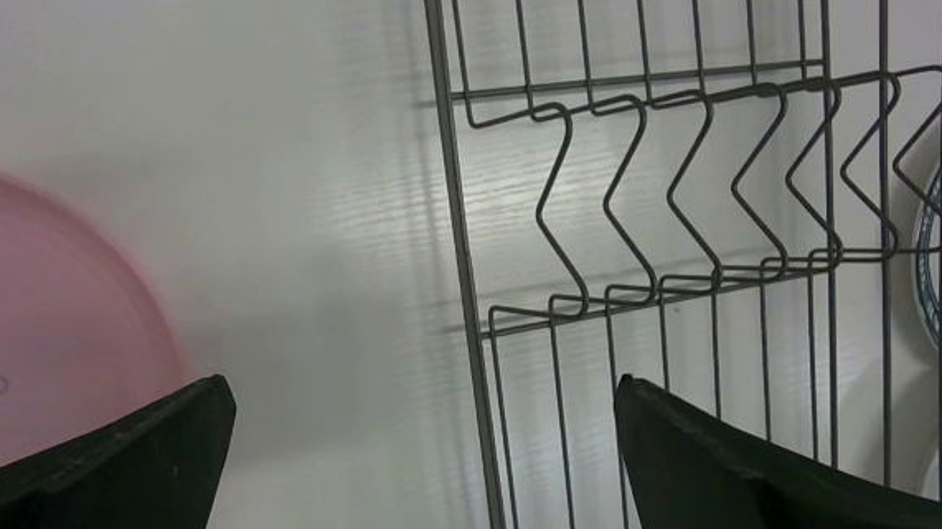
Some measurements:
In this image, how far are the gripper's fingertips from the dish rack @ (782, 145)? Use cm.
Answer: 29.9
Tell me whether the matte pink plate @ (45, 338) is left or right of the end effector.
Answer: left
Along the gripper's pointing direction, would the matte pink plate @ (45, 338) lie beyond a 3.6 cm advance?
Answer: yes
